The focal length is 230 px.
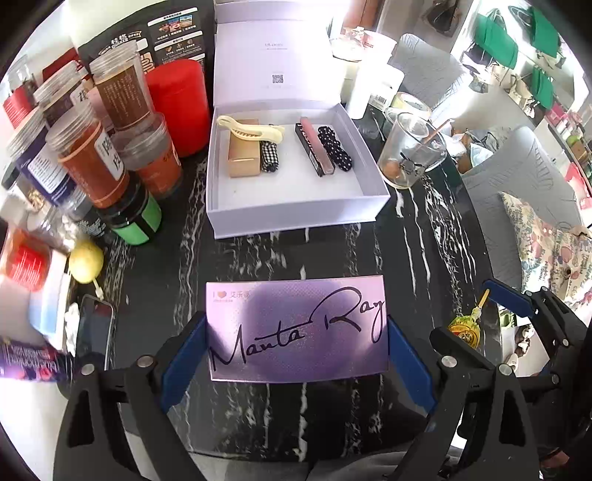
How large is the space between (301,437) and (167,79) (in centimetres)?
47.2

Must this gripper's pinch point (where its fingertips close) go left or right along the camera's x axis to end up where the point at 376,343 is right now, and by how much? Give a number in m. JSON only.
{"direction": "right", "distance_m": 0.040}

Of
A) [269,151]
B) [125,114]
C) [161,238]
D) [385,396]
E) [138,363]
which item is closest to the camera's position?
[138,363]

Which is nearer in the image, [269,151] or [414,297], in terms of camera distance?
[414,297]

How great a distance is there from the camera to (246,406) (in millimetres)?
204

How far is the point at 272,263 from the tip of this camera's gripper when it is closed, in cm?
14.7

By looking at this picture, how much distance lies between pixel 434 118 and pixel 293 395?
0.764 meters

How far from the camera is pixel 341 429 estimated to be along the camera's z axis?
0.201 metres

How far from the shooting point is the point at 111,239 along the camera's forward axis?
257 mm

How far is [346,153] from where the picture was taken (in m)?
0.337

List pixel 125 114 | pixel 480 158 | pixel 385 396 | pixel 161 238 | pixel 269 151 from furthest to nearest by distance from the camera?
pixel 480 158 > pixel 269 151 > pixel 161 238 > pixel 385 396 > pixel 125 114

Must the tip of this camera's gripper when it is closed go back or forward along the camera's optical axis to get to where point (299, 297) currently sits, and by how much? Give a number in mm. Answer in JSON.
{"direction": "back", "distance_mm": 26}

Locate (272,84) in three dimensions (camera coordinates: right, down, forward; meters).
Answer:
(-0.038, -0.284, 0.314)

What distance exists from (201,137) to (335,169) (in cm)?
22.5

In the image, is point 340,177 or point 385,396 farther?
point 340,177

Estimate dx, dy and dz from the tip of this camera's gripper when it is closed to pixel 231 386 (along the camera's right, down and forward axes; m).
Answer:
(-0.070, 0.116, 0.082)

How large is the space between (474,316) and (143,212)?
345mm

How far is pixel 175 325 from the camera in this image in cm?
23.1

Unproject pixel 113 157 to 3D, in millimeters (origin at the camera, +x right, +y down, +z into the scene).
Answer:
(-192, -99, 169)

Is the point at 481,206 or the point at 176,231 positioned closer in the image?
the point at 176,231

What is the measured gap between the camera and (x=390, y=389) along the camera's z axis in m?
0.224

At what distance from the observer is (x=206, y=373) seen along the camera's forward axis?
0.704 feet

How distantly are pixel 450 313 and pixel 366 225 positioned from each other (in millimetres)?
187

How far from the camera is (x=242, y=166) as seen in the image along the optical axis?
11.54 inches

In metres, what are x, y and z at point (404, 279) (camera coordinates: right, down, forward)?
(0.150, 0.040, 0.284)

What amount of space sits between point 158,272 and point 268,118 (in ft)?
1.020

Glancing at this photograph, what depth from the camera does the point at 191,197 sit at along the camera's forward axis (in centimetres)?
30.0
